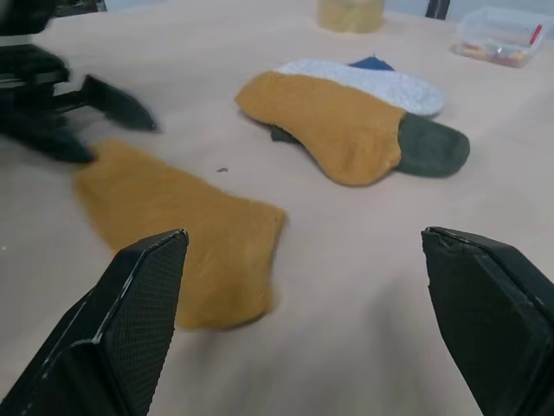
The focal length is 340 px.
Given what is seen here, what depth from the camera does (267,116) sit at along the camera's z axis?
0.279 metres

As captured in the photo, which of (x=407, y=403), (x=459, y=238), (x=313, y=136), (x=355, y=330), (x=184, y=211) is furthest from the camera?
(x=313, y=136)

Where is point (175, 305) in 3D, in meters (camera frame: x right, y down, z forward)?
(-0.026, 0.026, 0.091)

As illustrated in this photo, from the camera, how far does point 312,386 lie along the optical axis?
0.437ft

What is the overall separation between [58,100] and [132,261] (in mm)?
264

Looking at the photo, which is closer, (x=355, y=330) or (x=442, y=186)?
(x=355, y=330)

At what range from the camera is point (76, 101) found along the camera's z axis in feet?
0.934

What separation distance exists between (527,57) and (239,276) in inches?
18.79

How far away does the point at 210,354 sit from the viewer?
14.3 centimetres

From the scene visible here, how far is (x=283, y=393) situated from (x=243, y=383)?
16mm

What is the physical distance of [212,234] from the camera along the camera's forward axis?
18.7cm

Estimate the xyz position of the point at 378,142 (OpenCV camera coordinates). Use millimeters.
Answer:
(74, -46, 241)

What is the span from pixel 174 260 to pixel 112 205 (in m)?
0.135

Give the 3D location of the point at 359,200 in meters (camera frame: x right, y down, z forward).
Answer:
(0.056, -0.005, 0.224)

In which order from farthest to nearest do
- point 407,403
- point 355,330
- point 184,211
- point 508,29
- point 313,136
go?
point 508,29
point 313,136
point 184,211
point 355,330
point 407,403

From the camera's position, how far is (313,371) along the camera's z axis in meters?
0.138

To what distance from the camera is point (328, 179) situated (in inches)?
9.44

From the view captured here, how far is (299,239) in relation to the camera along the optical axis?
0.641ft

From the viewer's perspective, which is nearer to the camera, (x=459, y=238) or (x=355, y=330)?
(x=459, y=238)

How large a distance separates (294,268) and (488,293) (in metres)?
0.117

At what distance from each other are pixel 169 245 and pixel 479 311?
0.073 metres

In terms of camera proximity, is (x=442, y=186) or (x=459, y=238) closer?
(x=459, y=238)

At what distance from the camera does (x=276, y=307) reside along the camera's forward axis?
0.528 ft
